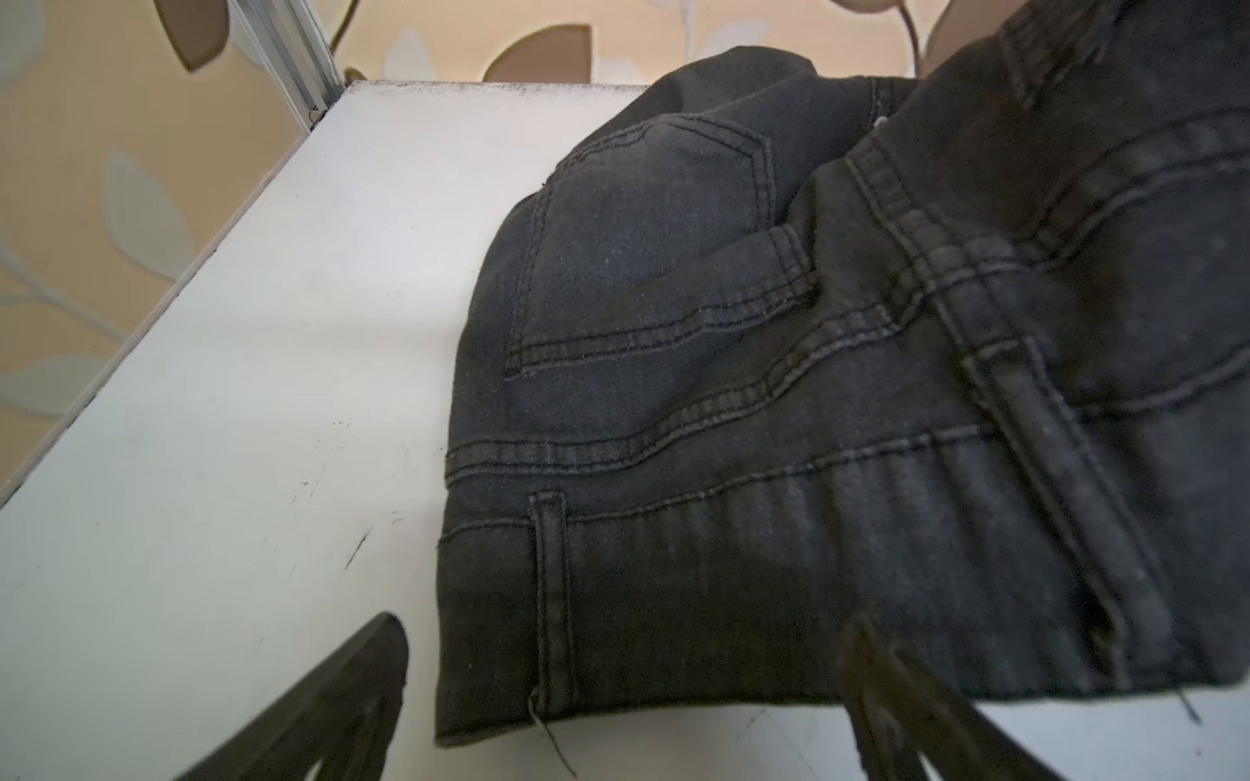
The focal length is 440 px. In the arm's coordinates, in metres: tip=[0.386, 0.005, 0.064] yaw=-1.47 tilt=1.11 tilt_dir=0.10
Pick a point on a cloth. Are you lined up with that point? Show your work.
Cloth: pixel (853, 362)
Going straight down, the gripper lands at: (619, 663)
Error right in the image ≈ 0.062 m
Error up in the image ≈ 0.058 m
Image right, in the arm's axes = (cos(yaw), sin(yaw)) = (cos(-1.47), sin(-1.47)) = (0.101, -0.995)
Image up, in the arm's axes = (-sin(yaw), cos(yaw)) = (0.995, 0.101)
Move = error right * image right + error up * image up = 0.062 * (0.101, -0.995) + 0.058 * (0.995, 0.101) = (0.064, -0.056) m
New position = tip + move = (0.386, 0.005) + (0.064, -0.056) = (0.450, -0.051) m
Length of the move = sqrt(0.064^2 + (-0.056)^2) = 0.085 m
Lined up (within 0.02 m)? 0.085 >= 0.02, so no
